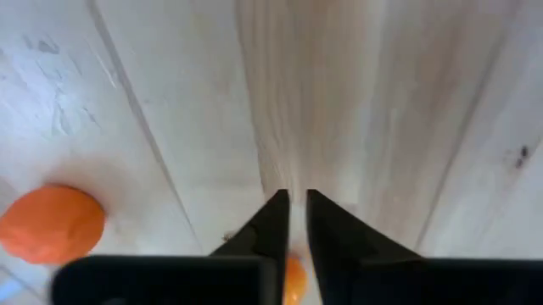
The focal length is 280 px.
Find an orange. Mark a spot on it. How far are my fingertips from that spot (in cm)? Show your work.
Where the fingertips would meet: at (299, 200), depth ≈ 10.9 cm
Orange: at (51, 222), depth ≈ 12.7 cm
Ahead = object depth − fingertip depth = 12.7 − 10.9 = 1.8 cm
Right of the fingertips ≈ -11.4 cm
Down from the fingertips ≈ 1.3 cm
Straight-line distance = √(ahead² + right² + down²) = √(1.8² + (-11.4)² + 1.3²) = 11.6 cm
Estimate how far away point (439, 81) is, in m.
0.09
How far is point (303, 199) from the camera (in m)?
0.13
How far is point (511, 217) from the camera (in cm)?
12.2
